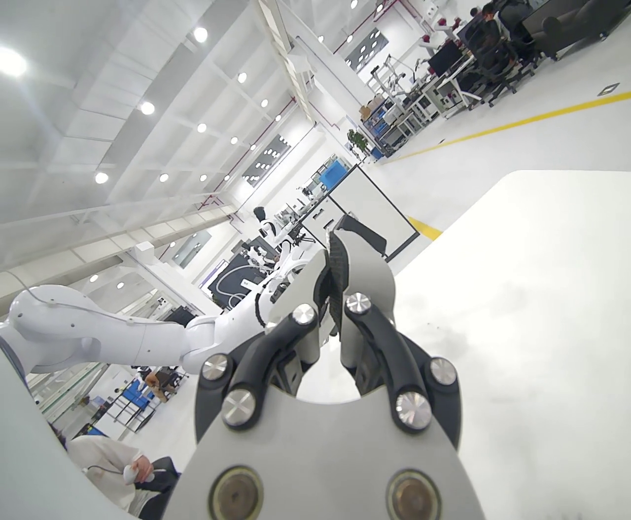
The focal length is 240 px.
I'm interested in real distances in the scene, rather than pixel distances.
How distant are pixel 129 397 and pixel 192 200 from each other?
452.5 centimetres

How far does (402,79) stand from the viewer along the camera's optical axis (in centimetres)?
584.6

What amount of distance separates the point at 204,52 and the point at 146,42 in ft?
3.08

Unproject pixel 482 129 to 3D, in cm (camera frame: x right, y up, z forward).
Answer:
(235.0, 171.7, 320.9)

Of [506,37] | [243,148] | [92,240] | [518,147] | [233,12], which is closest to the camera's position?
[518,147]

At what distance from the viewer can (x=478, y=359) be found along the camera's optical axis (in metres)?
0.28

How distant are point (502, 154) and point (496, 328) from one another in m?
2.78

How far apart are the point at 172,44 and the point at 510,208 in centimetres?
416.9

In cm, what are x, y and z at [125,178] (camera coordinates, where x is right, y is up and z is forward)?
(-339.6, 124.4, 390.3)

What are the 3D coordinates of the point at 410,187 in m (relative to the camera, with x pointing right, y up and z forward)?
(1.520, 1.010, 3.780)

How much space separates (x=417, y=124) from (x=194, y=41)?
5415 millimetres

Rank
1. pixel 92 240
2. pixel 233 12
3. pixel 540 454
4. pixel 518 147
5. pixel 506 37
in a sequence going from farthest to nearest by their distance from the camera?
pixel 92 240, pixel 506 37, pixel 233 12, pixel 518 147, pixel 540 454

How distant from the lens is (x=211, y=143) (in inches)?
203.83

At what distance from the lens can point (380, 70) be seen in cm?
598.3

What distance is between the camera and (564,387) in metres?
0.19

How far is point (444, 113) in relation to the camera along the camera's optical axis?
552.5 cm

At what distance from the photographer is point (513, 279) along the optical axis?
32.4 cm

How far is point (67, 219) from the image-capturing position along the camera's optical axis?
3408 millimetres

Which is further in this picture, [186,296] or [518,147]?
[186,296]

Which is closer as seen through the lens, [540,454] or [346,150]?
[540,454]

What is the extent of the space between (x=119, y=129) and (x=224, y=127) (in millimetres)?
2401

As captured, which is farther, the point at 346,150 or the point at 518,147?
the point at 346,150

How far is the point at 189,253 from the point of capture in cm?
594.0
